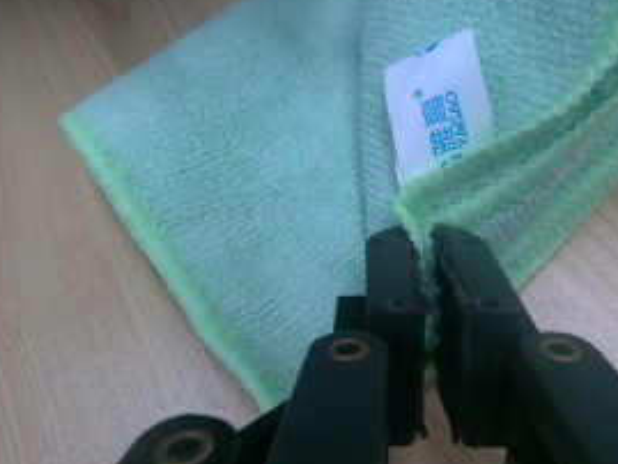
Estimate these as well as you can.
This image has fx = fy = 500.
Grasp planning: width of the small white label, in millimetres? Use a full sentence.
The real-world width of the small white label is close to 20 mm.
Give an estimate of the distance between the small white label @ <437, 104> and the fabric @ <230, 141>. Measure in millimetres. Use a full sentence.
Going straight from the small white label @ <437, 104> to the fabric @ <230, 141> covers 63 mm.
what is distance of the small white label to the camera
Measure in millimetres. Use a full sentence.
Measured from the camera, the small white label is 105 mm away.
